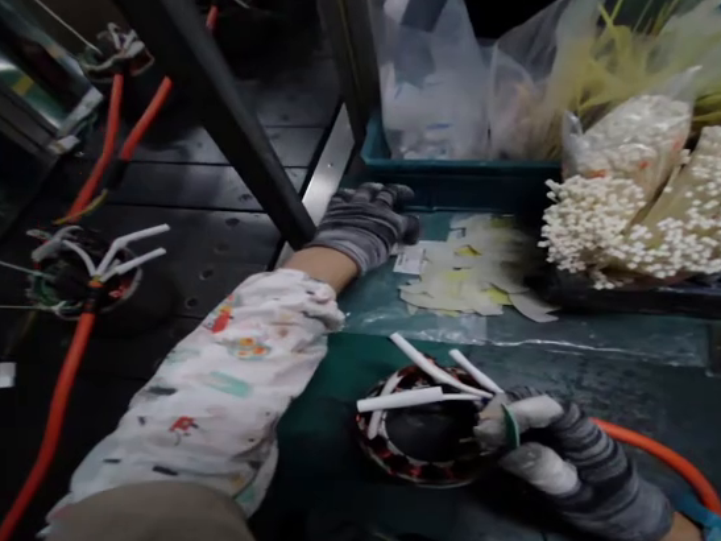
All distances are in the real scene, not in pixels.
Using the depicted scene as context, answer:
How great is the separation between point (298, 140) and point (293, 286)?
408 mm

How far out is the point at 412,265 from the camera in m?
0.469

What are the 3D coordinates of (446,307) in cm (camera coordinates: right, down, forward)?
(8.9, 5.1, 42.3)

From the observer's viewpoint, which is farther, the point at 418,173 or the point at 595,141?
the point at 418,173

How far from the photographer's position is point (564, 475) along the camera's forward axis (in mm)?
189

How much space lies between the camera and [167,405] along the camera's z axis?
0.242 m

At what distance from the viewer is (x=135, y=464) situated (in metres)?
0.209

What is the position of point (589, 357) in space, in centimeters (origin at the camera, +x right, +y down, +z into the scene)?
(21.9, 10.9, 37.5)

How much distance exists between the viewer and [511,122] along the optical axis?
45.2 centimetres

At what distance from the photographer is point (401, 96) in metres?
0.510

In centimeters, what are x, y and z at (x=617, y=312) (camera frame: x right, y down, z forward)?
(25.4, 5.5, 39.9)

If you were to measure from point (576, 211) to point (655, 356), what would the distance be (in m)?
0.203

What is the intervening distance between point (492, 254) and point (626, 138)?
174 mm

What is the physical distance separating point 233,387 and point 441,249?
312 mm

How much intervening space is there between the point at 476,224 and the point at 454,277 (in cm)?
9.9

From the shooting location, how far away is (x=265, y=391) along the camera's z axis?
267mm

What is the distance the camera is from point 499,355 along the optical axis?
0.388m

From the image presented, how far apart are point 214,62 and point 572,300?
0.379 m

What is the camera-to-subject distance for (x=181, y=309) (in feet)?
1.597
